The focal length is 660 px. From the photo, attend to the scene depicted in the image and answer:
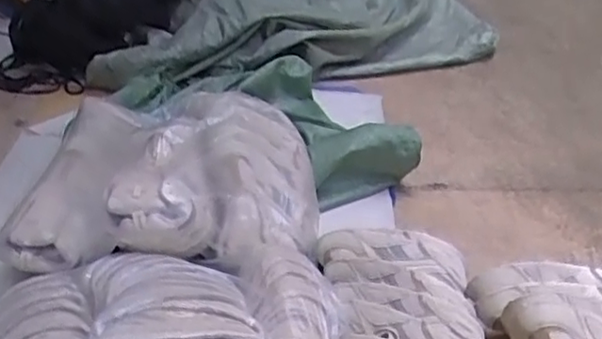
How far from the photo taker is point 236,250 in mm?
988

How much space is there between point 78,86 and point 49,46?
0.414 feet

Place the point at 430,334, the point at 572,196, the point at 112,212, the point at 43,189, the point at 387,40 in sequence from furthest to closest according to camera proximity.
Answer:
the point at 387,40
the point at 572,196
the point at 43,189
the point at 112,212
the point at 430,334

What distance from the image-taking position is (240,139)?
1.081m

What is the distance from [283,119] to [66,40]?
706 millimetres

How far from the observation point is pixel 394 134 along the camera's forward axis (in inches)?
48.84

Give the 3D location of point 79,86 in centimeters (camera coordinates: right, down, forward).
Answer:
(-55.2, -20.8, 163.6)

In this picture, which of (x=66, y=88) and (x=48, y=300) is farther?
(x=66, y=88)

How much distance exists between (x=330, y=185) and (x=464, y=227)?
254mm

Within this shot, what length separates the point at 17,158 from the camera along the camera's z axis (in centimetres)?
135.6

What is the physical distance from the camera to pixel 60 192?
100.5cm

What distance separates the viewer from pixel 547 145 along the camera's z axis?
1.462 metres

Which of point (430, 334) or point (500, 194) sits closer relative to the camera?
point (430, 334)

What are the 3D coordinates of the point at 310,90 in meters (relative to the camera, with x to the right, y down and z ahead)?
(0.023, -0.191, 1.603)

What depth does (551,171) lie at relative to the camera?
134.8 cm

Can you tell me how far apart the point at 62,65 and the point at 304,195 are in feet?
2.979

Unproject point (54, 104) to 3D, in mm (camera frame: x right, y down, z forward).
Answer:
(-590, -156, 1566)

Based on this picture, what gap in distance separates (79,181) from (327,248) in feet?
1.305

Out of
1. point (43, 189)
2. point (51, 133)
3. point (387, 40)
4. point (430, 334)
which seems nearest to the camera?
point (430, 334)

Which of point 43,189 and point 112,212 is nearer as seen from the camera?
point 112,212

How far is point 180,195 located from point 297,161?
256 millimetres

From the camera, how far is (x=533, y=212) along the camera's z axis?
1259 mm

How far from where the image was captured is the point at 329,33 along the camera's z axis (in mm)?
1725
